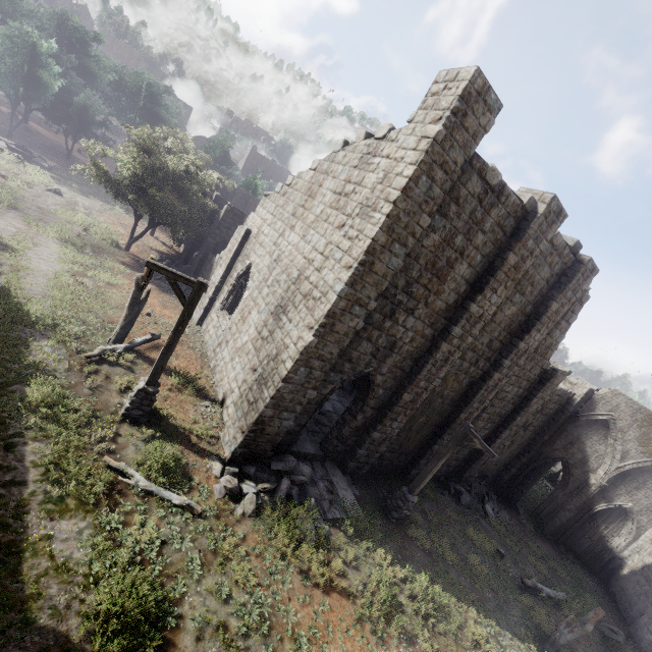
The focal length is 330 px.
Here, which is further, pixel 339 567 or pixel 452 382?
pixel 452 382

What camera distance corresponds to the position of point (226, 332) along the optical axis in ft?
48.6

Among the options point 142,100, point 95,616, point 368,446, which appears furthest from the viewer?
point 142,100

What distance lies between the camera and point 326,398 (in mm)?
11117

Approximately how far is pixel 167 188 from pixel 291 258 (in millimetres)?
11160

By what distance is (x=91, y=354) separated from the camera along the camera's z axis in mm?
10875

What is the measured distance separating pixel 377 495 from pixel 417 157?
1239 cm

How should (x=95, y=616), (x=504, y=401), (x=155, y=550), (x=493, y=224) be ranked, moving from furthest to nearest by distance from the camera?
(x=504, y=401) > (x=493, y=224) > (x=155, y=550) > (x=95, y=616)

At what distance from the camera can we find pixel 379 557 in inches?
402

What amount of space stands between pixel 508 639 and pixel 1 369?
17.3 m

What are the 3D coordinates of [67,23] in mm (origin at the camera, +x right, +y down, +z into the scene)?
(-33024, -38626, 41688)

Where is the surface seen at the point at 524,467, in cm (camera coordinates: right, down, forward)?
(1307, 931, 2150)

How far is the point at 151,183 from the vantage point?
18875mm

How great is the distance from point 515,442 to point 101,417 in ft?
70.6

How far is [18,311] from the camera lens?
33.8ft

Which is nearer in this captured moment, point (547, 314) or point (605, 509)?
point (547, 314)

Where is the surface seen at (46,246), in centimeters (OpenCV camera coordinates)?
(-1379, -394, 1608)

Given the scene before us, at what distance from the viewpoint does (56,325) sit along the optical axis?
37.9 feet

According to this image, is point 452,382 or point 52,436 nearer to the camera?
point 52,436

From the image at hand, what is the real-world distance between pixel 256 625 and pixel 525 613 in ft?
37.0

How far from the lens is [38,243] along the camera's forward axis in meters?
15.8

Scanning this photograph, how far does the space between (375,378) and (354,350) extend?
1759mm

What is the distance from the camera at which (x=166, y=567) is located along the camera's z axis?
6836 millimetres
